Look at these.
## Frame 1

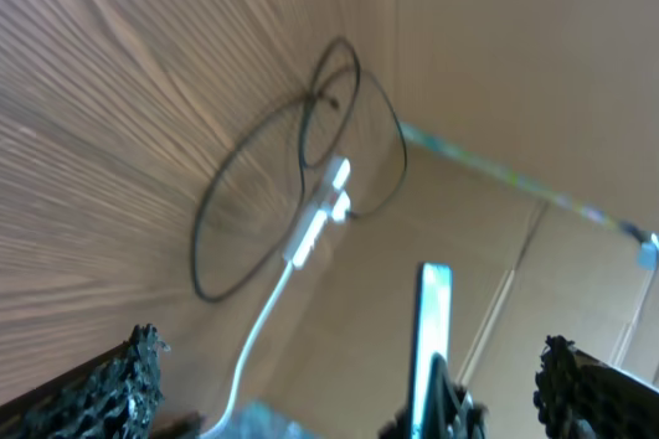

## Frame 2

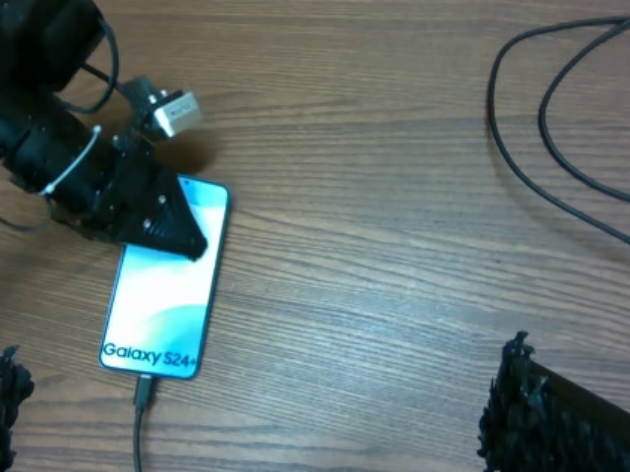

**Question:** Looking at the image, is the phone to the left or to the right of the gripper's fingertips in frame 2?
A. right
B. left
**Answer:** B

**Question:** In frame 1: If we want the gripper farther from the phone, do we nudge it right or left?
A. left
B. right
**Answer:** A

